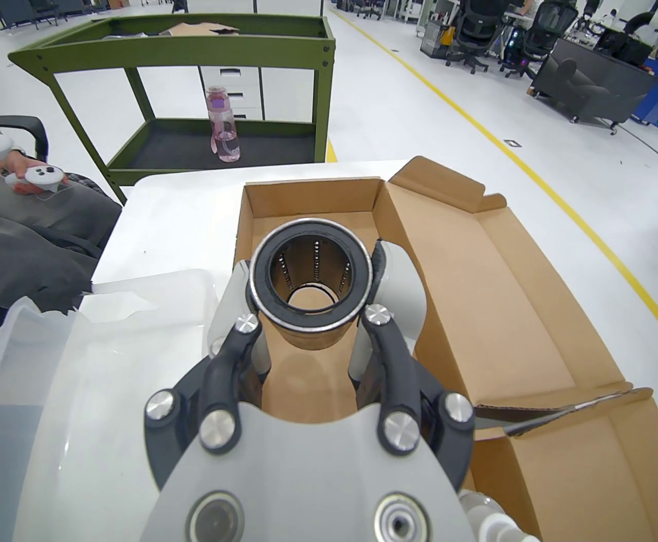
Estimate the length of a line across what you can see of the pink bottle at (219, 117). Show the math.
Actual span ~ 22.1 cm
Edges: (215, 86), (227, 162)
Span in the image = sqrt((227 - 215)**2 + (162 - 86)**2) = 77 px
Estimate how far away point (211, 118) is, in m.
0.74
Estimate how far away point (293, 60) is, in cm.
49.6
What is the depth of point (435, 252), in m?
0.31
